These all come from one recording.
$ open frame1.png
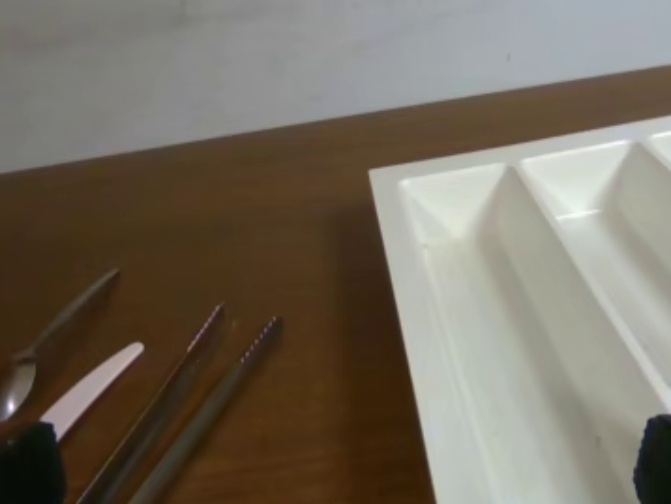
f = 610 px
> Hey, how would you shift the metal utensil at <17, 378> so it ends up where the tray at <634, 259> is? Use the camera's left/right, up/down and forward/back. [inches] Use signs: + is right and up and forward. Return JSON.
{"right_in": 14.7, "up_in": 2.7, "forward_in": 0.6}
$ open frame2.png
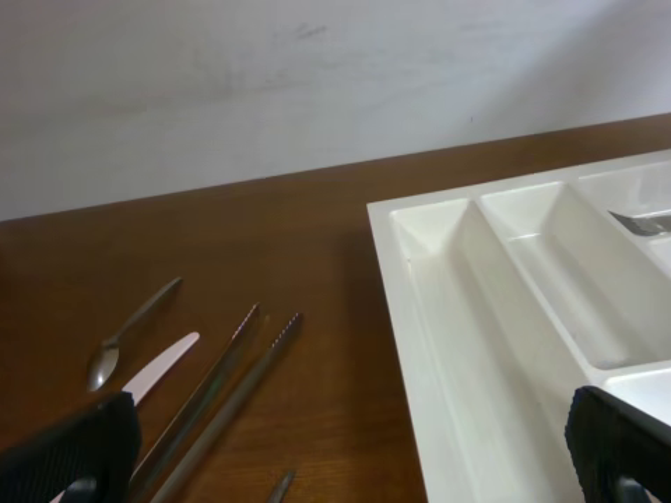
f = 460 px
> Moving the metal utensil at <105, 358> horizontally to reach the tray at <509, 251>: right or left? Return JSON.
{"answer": "right"}
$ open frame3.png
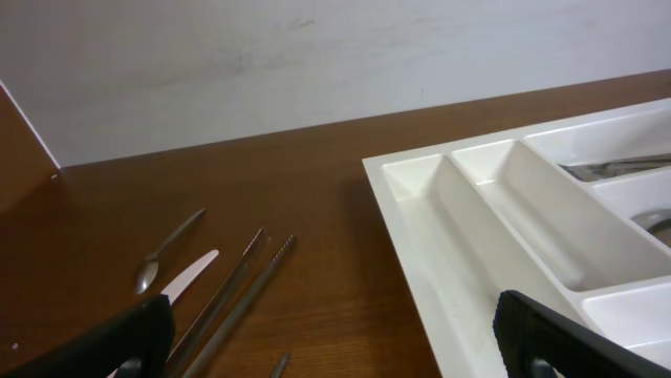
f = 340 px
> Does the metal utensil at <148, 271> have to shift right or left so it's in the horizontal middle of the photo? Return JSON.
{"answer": "right"}
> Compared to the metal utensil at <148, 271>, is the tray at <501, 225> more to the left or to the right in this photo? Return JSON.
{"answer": "right"}
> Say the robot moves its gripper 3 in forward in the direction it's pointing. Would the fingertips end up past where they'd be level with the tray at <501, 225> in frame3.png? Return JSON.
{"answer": false}
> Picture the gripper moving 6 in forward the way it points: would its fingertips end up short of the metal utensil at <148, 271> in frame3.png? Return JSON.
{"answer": true}
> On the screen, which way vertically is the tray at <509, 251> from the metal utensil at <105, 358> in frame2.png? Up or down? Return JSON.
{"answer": "up"}
